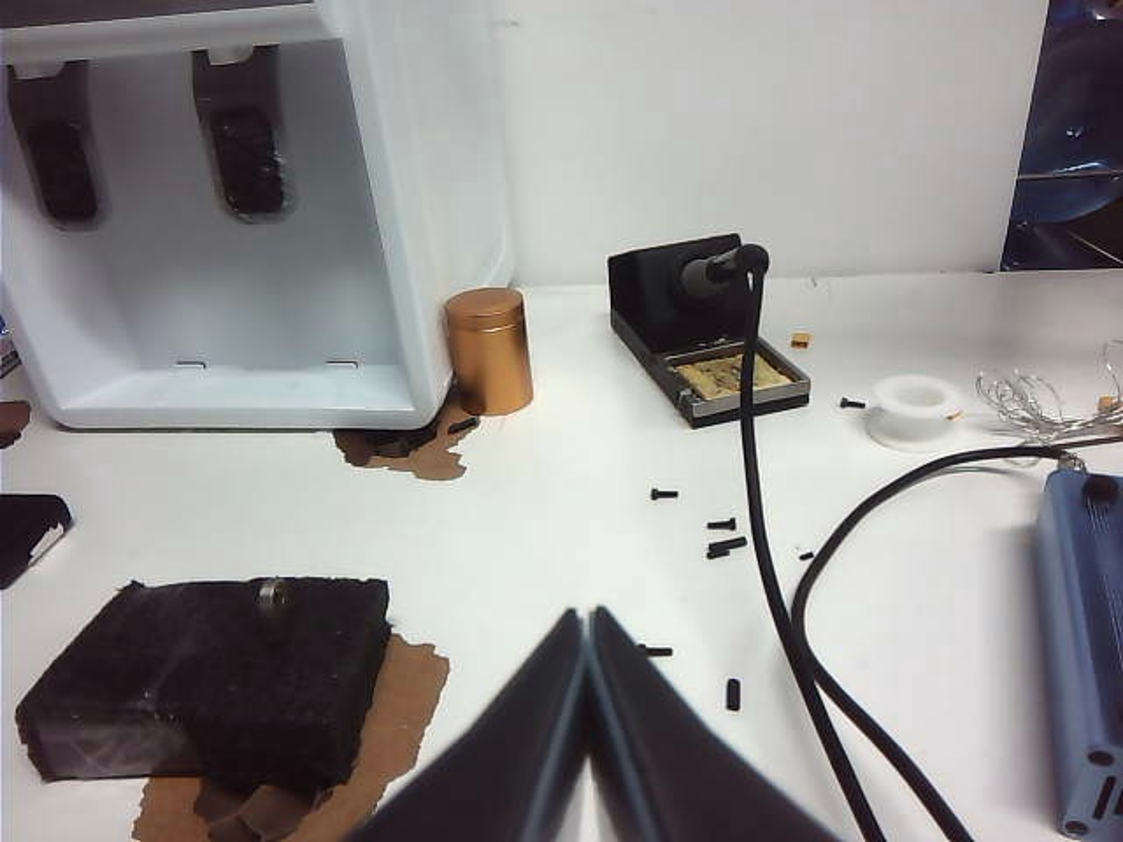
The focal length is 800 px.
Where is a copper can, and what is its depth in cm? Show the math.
Position in the image: (486, 351)
Edges: (480, 288), (495, 415)
Size in the image = sqrt((495 - 480)^2 + (415 - 288)^2) = 128 px
Actual size ≈ 7.5 cm
Distance from the camera = focal length * actual size / size in the image = 800 * 7.5 / 128 = 46.9 cm
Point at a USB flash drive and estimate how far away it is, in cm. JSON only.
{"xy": [272, 595], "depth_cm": 29.4}
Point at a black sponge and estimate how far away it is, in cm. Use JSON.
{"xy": [213, 681], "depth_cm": 27.1}
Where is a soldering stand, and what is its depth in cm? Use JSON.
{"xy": [702, 335], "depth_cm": 51.5}
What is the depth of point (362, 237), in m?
0.444
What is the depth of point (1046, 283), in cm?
60.9
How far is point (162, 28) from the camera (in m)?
0.359
